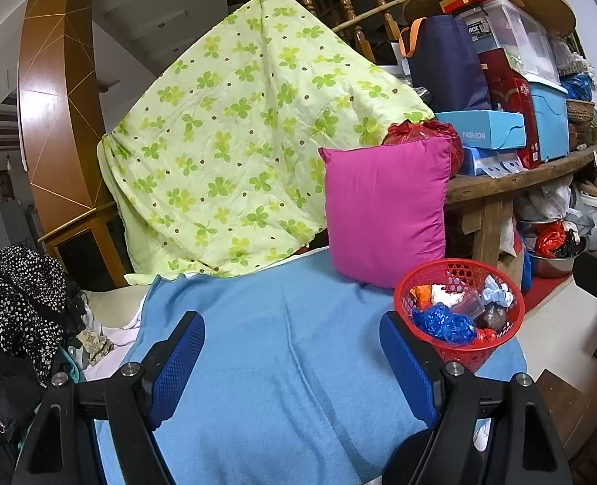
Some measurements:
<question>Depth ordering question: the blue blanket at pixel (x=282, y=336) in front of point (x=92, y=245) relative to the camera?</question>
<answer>yes</answer>
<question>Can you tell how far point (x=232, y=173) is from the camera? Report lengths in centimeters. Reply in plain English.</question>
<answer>The camera sees point (x=232, y=173) at a depth of 118.9 centimeters.</answer>
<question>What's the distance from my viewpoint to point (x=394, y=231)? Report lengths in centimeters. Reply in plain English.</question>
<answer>Relative to the camera, point (x=394, y=231) sits at a depth of 56.3 centimeters.</answer>
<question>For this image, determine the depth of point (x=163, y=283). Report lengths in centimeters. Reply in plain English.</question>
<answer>The camera is separated from point (x=163, y=283) by 87.0 centimeters.</answer>
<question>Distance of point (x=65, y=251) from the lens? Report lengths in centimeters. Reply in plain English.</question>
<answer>From the lens, point (x=65, y=251) is about 94.2 centimeters away.</answer>
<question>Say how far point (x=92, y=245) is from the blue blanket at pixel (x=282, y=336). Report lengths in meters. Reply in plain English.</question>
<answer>Point (x=92, y=245) and the blue blanket at pixel (x=282, y=336) sit about 1.009 meters from each other.</answer>
